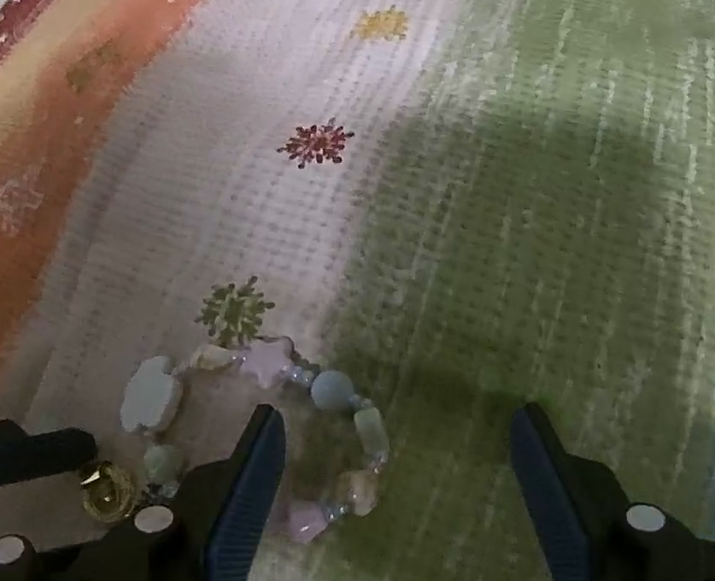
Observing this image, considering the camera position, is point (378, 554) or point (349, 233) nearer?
point (378, 554)

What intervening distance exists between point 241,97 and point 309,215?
0.203 ft

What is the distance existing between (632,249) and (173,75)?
181 millimetres

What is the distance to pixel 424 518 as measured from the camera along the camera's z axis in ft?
0.367

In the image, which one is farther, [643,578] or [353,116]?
[353,116]

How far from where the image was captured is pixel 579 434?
0.365ft

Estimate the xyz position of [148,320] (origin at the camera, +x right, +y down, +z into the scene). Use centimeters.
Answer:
(-6.3, 0.9, 15.0)

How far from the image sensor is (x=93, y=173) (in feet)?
0.593

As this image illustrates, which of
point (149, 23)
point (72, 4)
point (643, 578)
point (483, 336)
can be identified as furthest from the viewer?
point (72, 4)

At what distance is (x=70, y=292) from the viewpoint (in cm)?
16.2

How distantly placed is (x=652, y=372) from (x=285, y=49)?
16.7 centimetres

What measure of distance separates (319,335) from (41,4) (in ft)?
1.094

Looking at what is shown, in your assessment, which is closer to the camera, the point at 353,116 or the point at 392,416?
the point at 392,416

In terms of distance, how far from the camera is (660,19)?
0.511 ft

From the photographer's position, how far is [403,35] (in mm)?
175

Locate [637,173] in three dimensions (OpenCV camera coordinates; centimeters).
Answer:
(8.1, -3.4, 13.4)

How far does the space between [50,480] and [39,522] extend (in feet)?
0.049

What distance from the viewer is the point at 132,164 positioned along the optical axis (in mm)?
177

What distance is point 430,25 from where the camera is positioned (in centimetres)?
17.5

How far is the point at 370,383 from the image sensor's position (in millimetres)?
128

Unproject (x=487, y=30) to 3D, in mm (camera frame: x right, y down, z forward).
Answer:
(45, -94, 168)

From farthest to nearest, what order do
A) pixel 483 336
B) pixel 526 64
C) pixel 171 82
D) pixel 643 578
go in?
pixel 171 82, pixel 526 64, pixel 483 336, pixel 643 578

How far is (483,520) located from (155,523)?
0.234ft
